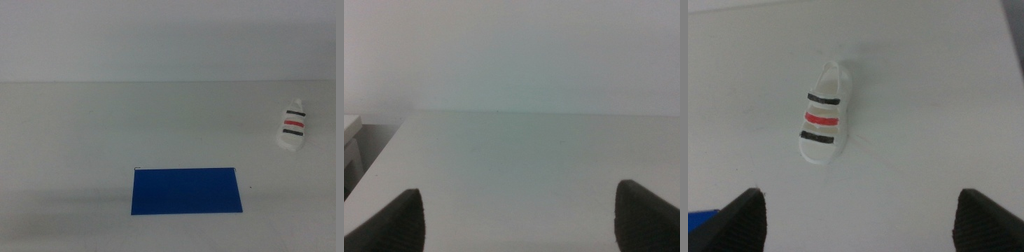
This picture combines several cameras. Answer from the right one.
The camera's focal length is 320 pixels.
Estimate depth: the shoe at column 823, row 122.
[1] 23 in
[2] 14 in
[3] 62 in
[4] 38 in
[2] 14 in

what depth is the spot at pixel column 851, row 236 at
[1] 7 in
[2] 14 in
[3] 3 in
[2] 14 in

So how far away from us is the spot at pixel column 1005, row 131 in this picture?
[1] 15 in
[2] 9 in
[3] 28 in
[1] 15 in

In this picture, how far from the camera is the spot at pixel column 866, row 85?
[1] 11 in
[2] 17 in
[2] 17 in

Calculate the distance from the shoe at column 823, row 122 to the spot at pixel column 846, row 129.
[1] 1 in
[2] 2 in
[2] 2 in

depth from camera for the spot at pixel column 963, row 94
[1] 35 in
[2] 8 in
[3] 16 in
[3] 16 in

